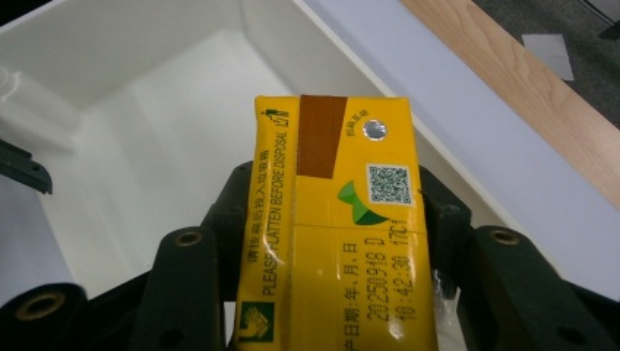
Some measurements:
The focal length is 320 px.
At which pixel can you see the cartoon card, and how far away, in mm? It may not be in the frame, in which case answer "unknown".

unknown

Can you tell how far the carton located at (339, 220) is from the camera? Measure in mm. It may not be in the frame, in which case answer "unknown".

~75 mm.

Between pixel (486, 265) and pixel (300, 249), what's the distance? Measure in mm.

~39 mm.

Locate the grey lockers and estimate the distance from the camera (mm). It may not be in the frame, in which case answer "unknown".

unknown

